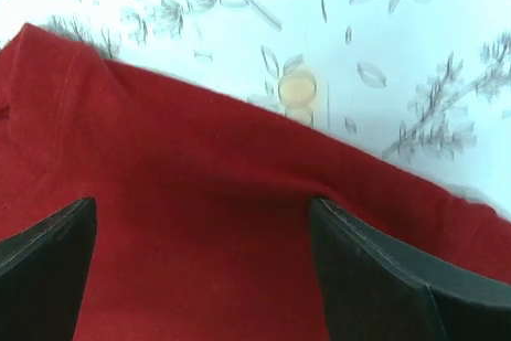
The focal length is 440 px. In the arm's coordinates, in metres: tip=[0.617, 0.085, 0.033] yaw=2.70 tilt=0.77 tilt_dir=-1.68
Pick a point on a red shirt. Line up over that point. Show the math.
Red shirt: pixel (201, 318)
Where the gripper would land: (209, 201)
Gap right in the image ≈ -0.003 m
Gap up in the image ≈ -0.046 m
Image right, in the arm's axes = (cos(yaw), sin(yaw)) = (cos(2.70), sin(2.70)) = (-0.904, 0.427)
Image up, in the arm's axes = (-sin(yaw), cos(yaw)) = (-0.427, -0.904)
Move = gap right × image right + gap up × image up = -0.003 × (-0.904, 0.427) + (-0.046) × (-0.427, -0.904) = (0.022, 0.040) m
New position = tip + move = (0.617, 0.085) + (0.022, 0.040) = (0.639, 0.125) m
Distance to move = √(0.022² + 0.040²) = 0.046 m
Lined up already (within 0.02 m)? 0.046 ≥ 0.02, so no
